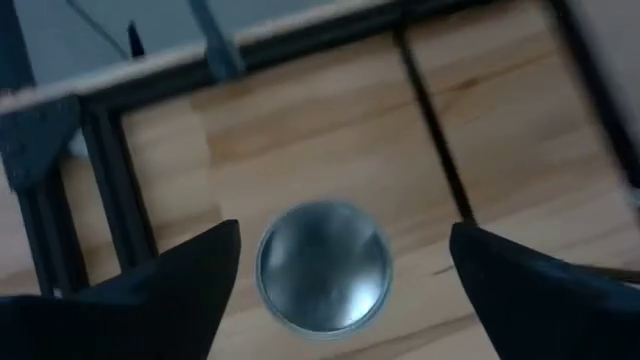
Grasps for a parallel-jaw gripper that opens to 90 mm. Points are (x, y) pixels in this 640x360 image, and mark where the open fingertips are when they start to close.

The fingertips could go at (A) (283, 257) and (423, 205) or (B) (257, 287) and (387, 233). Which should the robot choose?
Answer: B

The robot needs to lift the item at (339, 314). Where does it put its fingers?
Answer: [[253, 292], [392, 231]]

